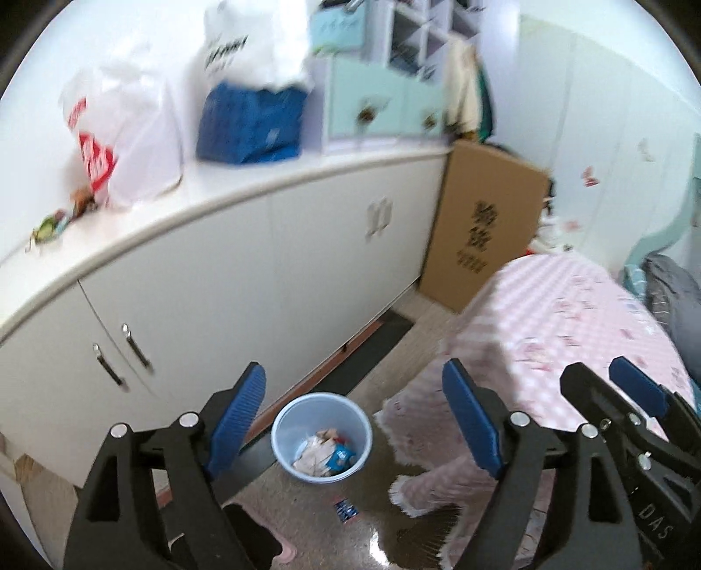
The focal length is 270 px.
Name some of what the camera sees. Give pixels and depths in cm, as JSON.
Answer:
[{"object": "pale blue trash bin", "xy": [281, 432], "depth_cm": 62.0}, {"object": "long white cabinet", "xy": [263, 272], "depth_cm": 55.2}, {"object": "cardboard box", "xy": [482, 228], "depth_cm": 106.9}, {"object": "blue pack", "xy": [250, 123], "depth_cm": 49.6}, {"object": "blue snack wrapper", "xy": [343, 456], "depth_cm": 71.6}, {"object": "small dark wrapper", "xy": [346, 511], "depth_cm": 62.5}]

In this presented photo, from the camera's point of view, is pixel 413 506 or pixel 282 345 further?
pixel 282 345

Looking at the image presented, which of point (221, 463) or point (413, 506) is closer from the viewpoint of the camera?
point (221, 463)

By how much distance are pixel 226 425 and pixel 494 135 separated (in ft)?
5.958

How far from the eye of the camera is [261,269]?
1.781 feet

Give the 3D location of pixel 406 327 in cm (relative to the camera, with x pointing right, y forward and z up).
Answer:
(25.8, 126.6, -16.3)

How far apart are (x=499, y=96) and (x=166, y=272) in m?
1.813

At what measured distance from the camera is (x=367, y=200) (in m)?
0.735

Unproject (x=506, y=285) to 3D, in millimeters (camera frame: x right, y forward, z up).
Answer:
(236, 366, 12)

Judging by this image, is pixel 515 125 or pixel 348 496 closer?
pixel 348 496

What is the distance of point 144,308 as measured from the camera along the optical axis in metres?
0.351

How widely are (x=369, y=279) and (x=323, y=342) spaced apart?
277 mm

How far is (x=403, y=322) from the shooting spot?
129.3 cm

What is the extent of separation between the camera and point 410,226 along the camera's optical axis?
1.044m

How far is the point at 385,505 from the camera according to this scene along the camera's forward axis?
2.129ft

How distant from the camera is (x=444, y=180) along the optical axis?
1.118 meters

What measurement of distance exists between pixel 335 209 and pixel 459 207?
27.95 inches

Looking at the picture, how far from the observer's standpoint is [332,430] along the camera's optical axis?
779mm
